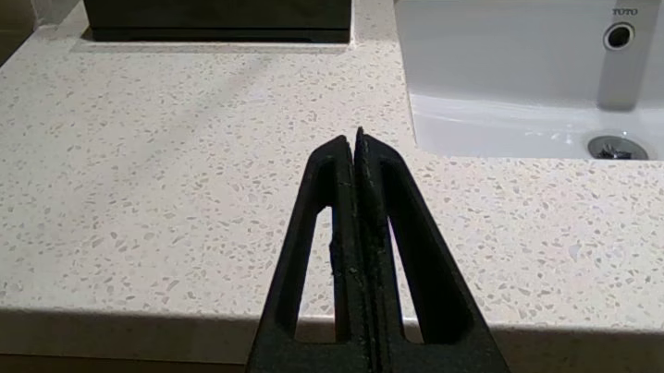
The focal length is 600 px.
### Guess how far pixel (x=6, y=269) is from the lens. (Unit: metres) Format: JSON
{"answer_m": 0.298}

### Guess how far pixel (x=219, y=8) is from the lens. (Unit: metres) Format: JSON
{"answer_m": 0.469}

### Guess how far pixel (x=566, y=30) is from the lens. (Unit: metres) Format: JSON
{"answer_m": 0.627}

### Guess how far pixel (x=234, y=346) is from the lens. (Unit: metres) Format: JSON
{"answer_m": 0.291}

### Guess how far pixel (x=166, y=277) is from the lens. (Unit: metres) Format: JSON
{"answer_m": 0.294}

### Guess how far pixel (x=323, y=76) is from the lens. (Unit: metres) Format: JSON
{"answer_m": 0.450}

